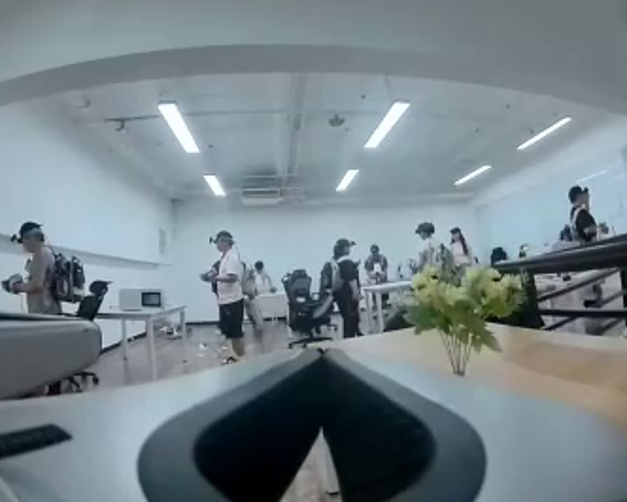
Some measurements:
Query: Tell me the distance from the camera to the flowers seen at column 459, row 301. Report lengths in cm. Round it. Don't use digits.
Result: Forty-seven centimetres.
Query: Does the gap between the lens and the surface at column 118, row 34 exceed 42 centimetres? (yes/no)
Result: Yes.
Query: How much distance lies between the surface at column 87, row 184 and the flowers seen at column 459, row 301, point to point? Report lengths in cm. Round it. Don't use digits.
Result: Four hundred twenty centimetres.
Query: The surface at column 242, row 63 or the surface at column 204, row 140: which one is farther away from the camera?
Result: The surface at column 204, row 140.
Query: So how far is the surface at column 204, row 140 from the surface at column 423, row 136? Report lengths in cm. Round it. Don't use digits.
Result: Three hundred seventy-six centimetres.
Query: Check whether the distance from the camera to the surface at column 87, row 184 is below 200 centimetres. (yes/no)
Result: No.
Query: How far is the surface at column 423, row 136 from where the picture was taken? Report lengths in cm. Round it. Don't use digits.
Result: Four hundred sixty-four centimetres.
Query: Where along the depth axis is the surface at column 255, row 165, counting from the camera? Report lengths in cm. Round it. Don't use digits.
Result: Five hundred fifteen centimetres.
